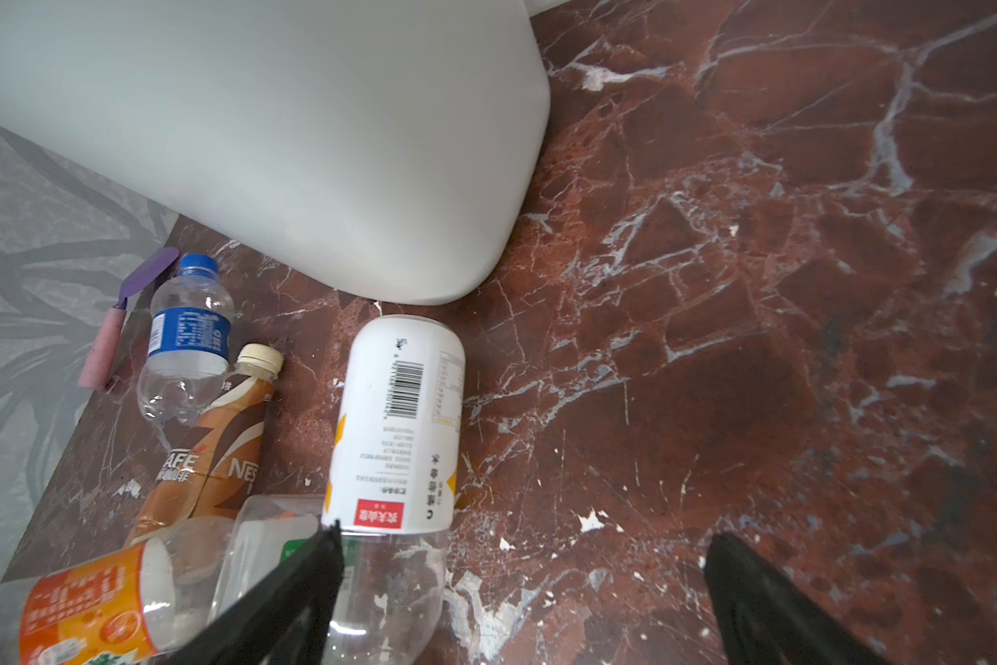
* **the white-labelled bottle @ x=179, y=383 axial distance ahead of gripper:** 22.5 cm
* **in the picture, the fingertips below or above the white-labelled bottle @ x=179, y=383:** below
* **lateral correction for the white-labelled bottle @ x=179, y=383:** left
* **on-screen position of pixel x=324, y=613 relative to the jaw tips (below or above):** below
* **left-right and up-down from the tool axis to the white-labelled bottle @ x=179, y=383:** left: 30.2 cm; down: 10.2 cm
